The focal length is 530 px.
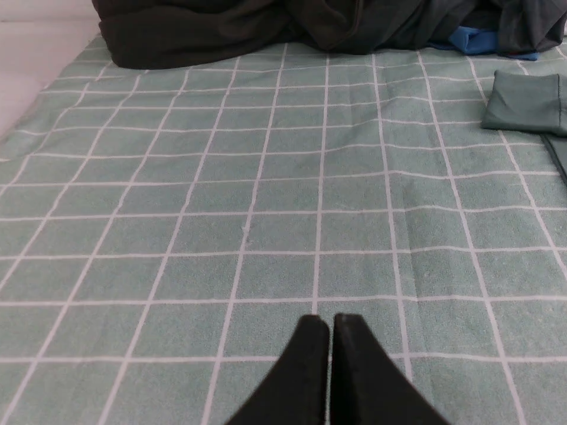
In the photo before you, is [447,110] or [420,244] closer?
[420,244]

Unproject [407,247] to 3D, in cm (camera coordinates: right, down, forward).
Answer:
(7.7, 2.2, 32.4)

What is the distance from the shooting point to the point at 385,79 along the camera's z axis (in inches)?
20.27

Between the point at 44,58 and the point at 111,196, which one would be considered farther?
the point at 44,58

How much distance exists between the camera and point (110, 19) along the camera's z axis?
0.577 metres

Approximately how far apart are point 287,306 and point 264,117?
225 mm

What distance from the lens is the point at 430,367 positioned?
0.257 metres

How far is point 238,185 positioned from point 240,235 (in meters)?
0.056

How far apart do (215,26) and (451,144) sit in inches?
11.12

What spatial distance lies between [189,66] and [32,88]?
0.169 meters

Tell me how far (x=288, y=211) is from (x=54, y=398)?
0.580 ft

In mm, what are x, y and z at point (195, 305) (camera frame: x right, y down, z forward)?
(-50, 53, 306)

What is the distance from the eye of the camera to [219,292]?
0.312 meters

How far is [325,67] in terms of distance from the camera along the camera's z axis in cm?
54.9

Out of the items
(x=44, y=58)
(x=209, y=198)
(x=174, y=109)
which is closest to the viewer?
(x=209, y=198)

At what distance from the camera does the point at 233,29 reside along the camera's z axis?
1.846 ft

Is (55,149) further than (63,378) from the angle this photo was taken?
Yes

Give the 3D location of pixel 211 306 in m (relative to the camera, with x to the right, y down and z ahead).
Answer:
(-0.041, 0.053, 0.304)

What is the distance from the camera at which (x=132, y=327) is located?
0.297 meters

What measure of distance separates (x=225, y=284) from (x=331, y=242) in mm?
71

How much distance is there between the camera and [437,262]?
31.1 cm

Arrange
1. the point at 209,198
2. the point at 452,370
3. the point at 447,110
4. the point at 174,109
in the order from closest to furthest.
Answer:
the point at 452,370 → the point at 209,198 → the point at 447,110 → the point at 174,109

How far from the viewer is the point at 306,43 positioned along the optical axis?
600 mm
